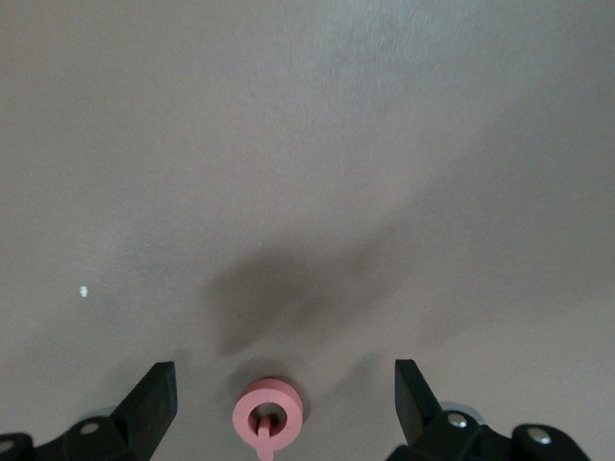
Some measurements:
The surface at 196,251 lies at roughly 16.8 centimetres from the camera.
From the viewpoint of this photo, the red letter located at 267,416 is 18.3 centimetres away.
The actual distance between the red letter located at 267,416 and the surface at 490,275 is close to 12.7 centimetres.
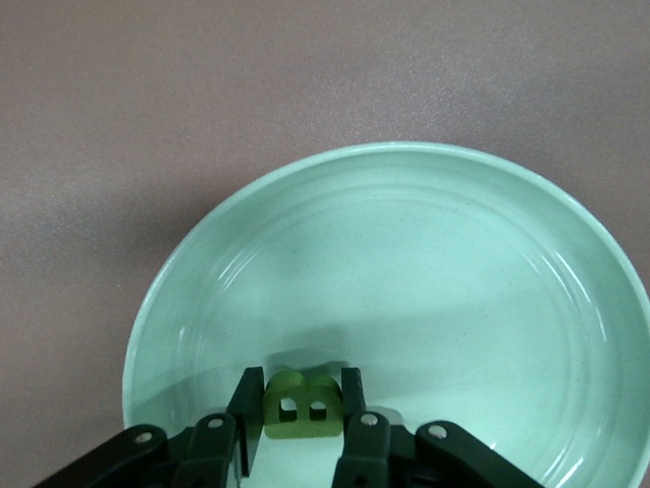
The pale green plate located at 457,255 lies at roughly 15.5 centimetres from the camera.
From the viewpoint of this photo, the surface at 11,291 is 16.0 centimetres away.
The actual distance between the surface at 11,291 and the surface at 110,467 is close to 10.6 centimetres.
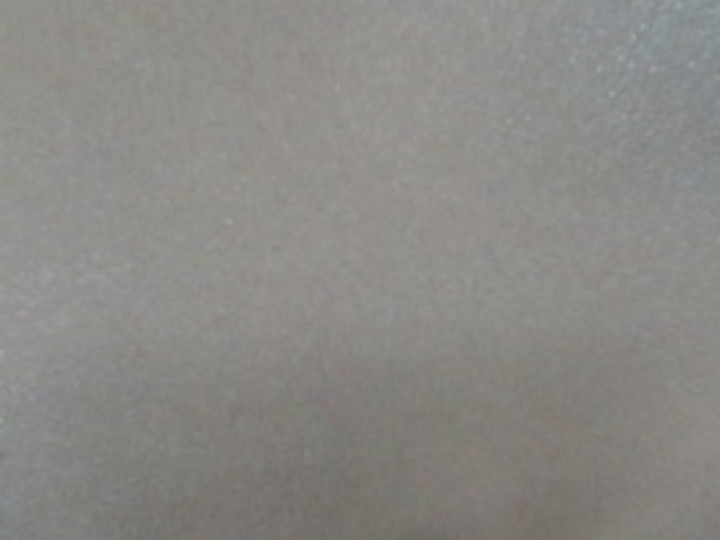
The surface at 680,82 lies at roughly 14.5 centimetres from the camera.
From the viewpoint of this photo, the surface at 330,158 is 14.9 centimetres away.
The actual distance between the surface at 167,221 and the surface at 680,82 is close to 7.4 centimetres.
